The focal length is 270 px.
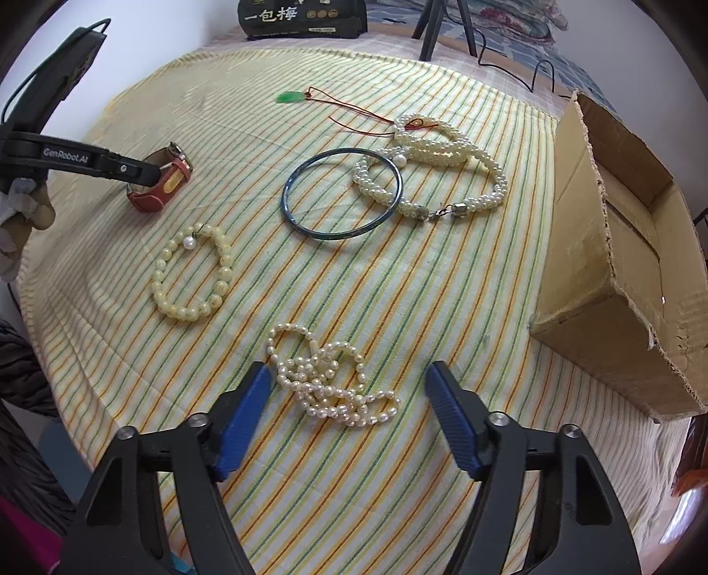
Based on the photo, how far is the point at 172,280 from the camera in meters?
0.135

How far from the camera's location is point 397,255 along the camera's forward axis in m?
0.136

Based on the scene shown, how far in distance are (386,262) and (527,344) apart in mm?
86

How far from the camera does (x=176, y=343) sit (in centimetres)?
12.1

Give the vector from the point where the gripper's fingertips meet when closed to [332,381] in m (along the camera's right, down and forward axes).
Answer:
(-0.008, 0.002, -0.015)

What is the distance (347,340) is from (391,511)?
0.271 feet

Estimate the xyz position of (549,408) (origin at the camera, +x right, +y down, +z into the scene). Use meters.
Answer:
(0.103, 0.059, 0.102)

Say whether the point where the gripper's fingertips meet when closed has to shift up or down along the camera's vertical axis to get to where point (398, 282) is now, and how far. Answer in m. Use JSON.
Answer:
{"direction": "up", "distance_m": 0.042}

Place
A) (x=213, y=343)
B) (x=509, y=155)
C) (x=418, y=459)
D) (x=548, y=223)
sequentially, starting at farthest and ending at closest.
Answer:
(x=509, y=155)
(x=548, y=223)
(x=213, y=343)
(x=418, y=459)

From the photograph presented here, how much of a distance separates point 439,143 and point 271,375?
6.57 inches

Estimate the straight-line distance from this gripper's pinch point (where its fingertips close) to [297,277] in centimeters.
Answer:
5.2

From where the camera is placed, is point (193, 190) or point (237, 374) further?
point (193, 190)

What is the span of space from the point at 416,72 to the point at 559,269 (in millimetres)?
265

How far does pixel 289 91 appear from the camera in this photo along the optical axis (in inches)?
8.15

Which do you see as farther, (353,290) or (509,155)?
(509,155)

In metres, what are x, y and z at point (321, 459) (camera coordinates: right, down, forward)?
(-0.012, 0.071, 0.101)

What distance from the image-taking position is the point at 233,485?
0.312 feet

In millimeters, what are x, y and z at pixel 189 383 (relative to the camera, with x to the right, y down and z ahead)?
(-79, 44, 114)

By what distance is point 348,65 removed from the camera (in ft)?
0.755

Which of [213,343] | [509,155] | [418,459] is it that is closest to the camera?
[418,459]

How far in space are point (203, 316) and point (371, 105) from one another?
20.5cm

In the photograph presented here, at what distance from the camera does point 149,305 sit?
0.129 meters

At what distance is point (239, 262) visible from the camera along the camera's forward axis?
0.450 feet

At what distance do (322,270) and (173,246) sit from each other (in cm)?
9.7

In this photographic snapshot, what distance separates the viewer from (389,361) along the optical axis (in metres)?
0.117

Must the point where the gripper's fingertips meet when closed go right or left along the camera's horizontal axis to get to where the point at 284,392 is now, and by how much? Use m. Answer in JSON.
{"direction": "left", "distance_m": 0.029}

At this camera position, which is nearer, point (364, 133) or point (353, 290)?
point (353, 290)
